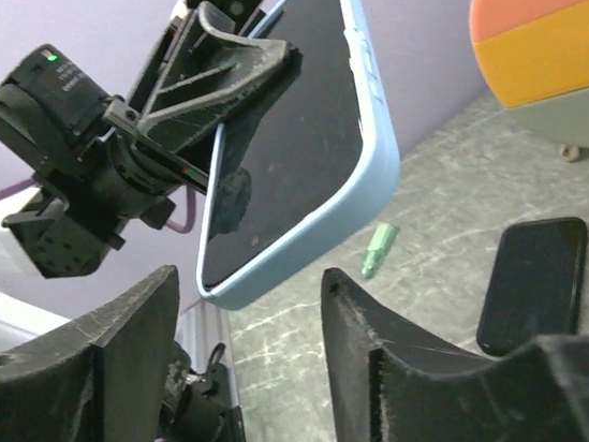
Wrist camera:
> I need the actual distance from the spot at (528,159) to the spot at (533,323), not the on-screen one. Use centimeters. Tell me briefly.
Roughly 24.5 centimetres in a straight line.
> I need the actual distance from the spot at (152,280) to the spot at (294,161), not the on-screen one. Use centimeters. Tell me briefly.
Roughly 5.2 centimetres in a straight line.
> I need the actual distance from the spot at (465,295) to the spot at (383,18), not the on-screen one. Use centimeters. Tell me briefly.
Roughly 42.6 centimetres in a straight line.
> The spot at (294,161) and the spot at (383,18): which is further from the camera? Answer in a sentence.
The farther one is the spot at (383,18).
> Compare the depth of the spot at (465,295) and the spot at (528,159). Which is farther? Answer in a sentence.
That's the spot at (528,159).
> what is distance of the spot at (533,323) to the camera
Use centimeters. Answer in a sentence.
I'd estimate 40.0 centimetres.
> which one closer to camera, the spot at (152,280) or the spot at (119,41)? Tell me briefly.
Should be the spot at (152,280).
